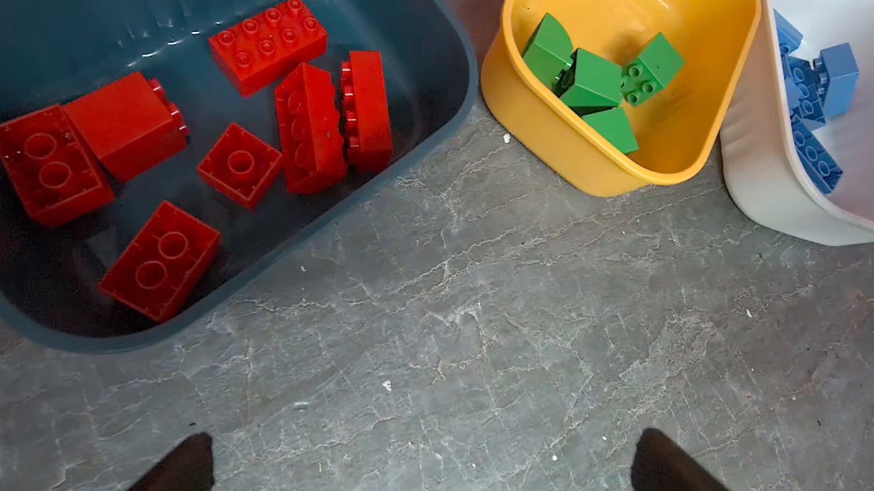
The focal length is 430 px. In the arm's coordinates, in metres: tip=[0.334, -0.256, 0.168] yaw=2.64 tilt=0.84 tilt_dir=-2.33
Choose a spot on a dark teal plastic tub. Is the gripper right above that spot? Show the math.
Dark teal plastic tub: at (14, 46)
Where the gripper would land: (339, 409)
Error right in the image ~ -0.166 m
Error up in the image ~ 0.155 m
Image right, in the arm's axes = (cos(yaw), sin(yaw)) = (cos(2.64), sin(2.64)) = (-0.877, 0.481)
Image up, in the arm's axes = (-sin(yaw), cos(yaw)) = (-0.481, -0.877)
Move = error right * image right + error up * image up = -0.166 * (-0.877, 0.481) + 0.155 * (-0.481, -0.877) = (0.071, -0.216) m
Target = tip + move = (0.334, -0.256) + (0.071, -0.216) = (0.405, -0.472) m
Distance to move = sqrt(0.071**2 + (-0.216)**2) = 0.227 m
Lined up (within 0.02 m)? 0.227 >= 0.02, so no
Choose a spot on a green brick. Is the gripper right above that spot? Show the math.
Green brick: at (548, 49)
Where the gripper would land: (339, 409)
Error right in the image ~ 0.133 m
Error up in the image ~ 0.222 m
Image right, in the arm's axes = (cos(yaw), sin(yaw)) = (cos(2.64), sin(2.64)) = (-0.877, 0.481)
Image up, in the arm's axes = (-sin(yaw), cos(yaw)) = (-0.481, -0.877)
Move = error right * image right + error up * image up = 0.133 * (-0.877, 0.481) + 0.222 * (-0.481, -0.877) = (-0.223, -0.131) m
Target = tip + move = (0.334, -0.256) + (-0.223, -0.131) = (0.111, -0.387) m
Distance to move = sqrt((-0.223)**2 + (-0.131)**2) = 0.259 m
Lined up (within 0.02 m)? 0.259 >= 0.02, so no
